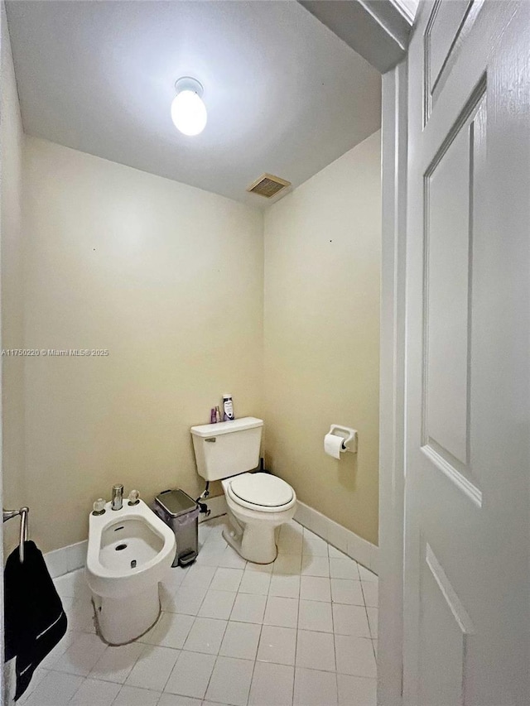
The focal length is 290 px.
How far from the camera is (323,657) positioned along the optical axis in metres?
1.13

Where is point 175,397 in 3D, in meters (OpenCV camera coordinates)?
(-0.59, 0.29, 1.90)

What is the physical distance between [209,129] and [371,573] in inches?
95.9

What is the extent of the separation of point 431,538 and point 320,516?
1.43 meters

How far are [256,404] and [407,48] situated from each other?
1957 mm

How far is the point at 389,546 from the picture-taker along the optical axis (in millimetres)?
810

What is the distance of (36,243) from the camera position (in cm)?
146

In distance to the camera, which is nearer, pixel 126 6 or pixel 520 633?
pixel 520 633

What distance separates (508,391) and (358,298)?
1336 millimetres

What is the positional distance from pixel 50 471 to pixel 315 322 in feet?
5.58

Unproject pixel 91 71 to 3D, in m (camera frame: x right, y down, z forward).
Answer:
(-0.69, -1.11, 1.14)

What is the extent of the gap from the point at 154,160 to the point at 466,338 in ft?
6.20

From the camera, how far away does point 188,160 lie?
1678 millimetres

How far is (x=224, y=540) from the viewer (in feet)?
5.97

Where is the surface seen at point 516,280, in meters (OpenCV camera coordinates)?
(0.28, -0.08, 0.33)

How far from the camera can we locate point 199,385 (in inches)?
78.3

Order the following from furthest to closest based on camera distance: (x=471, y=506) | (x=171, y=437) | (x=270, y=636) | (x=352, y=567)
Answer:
(x=171, y=437), (x=352, y=567), (x=270, y=636), (x=471, y=506)

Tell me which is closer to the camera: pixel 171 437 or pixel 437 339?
pixel 437 339

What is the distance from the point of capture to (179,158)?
1655 millimetres

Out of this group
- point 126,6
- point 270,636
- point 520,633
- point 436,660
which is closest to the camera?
point 520,633

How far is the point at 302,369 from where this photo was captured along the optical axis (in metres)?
1.95

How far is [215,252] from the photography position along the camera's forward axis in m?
2.04

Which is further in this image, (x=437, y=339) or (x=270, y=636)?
(x=270, y=636)
